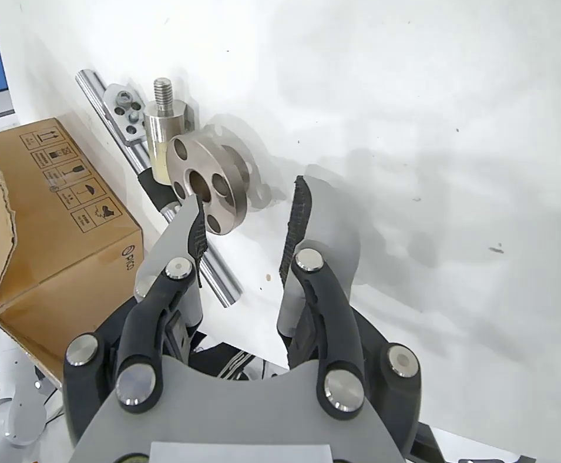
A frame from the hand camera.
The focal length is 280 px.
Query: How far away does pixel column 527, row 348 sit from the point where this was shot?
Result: Measured from the camera, pixel column 527, row 348 is 10.0 centimeters away.
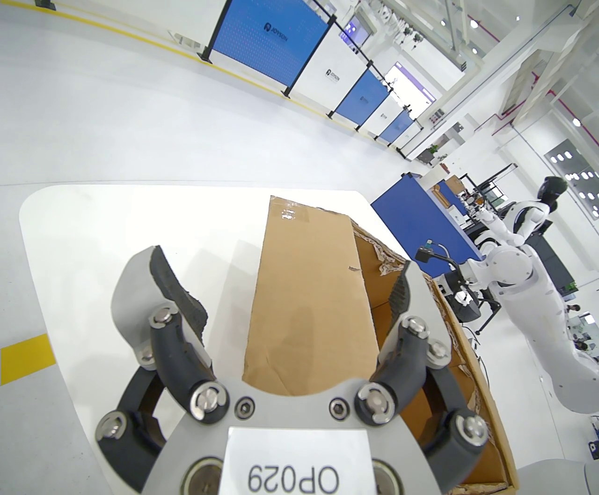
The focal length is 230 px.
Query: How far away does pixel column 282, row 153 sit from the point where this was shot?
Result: Measured from the camera, pixel column 282, row 153 is 222.8 centimeters away.
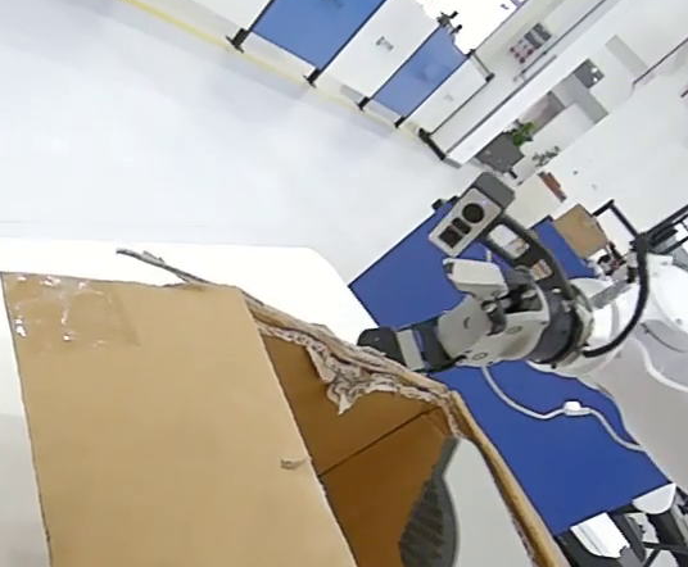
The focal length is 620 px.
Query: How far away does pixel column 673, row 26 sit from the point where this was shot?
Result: Measured from the camera, pixel column 673, row 26 is 745.6 centimeters away.
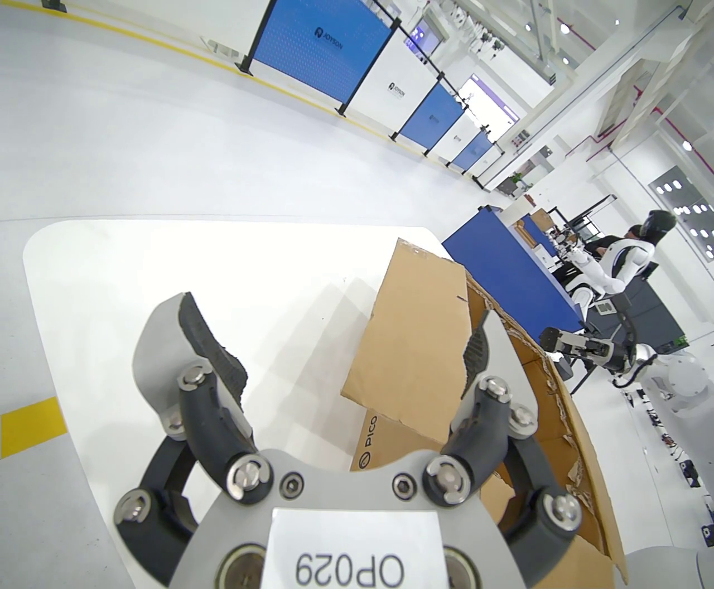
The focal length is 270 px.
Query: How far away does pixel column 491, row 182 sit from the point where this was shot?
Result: Measured from the camera, pixel column 491, row 182 is 584.0 centimeters away.
